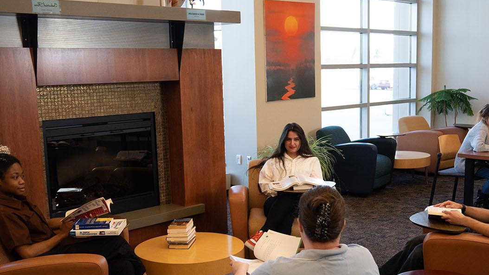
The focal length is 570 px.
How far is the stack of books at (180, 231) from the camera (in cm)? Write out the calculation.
Edge pixels: (180, 218), (180, 248)
Real span ≈ 20.0 cm
Span in the image = 248 - 218 = 30 px
Distance = focal length * real span / span in the image = 570 * 20.0 / 30 = 380.0 cm
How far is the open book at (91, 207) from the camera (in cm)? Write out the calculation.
Edge pixels: (64, 218), (112, 202)
Real span ≈ 29.7 cm
Span in the image = sqrt((112 - 64)^2 + (218 - 202)^2) = 51 px
Distance = focal length * real span / span in the image = 570 * 29.7 / 51 = 331.9 cm
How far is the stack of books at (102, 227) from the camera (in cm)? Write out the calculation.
Edge pixels: (72, 228), (127, 225)
Real span ≈ 32.0 cm
Span in the image = sqrt((127 - 72)^2 + (228 - 225)^2) = 55 px
Distance = focal length * real span / span in the image = 570 * 32.0 / 55 = 331.6 cm
